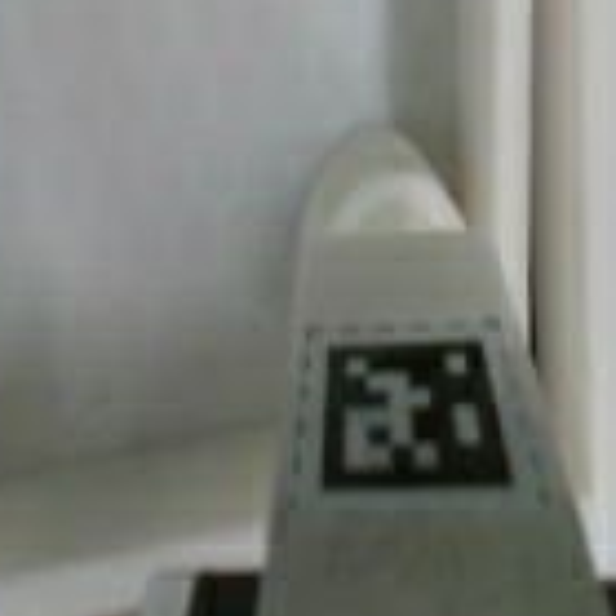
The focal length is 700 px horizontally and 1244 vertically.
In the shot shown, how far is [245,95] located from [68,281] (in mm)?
42

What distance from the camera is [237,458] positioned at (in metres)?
0.151

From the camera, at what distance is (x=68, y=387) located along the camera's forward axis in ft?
0.494

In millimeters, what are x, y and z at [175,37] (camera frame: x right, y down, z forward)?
(-26, -30, 140)

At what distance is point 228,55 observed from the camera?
141 mm

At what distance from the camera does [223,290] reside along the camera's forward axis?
0.149 m

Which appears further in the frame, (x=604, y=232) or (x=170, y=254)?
(x=170, y=254)

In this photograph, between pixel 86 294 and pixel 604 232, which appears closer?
pixel 604 232

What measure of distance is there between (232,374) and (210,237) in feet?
0.058

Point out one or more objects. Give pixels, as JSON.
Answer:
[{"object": "tagged leg", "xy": [405, 432]}]

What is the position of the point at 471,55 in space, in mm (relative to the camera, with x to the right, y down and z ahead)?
(34, -29, 140)

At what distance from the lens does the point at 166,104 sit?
0.466 ft

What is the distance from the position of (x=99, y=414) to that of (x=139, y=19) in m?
0.047

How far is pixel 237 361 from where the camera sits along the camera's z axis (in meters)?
0.152

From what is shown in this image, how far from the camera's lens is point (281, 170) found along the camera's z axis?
14.6 cm

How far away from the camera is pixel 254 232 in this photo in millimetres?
148

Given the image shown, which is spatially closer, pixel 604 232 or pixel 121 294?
pixel 604 232

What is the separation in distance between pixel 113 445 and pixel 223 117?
4.6 centimetres
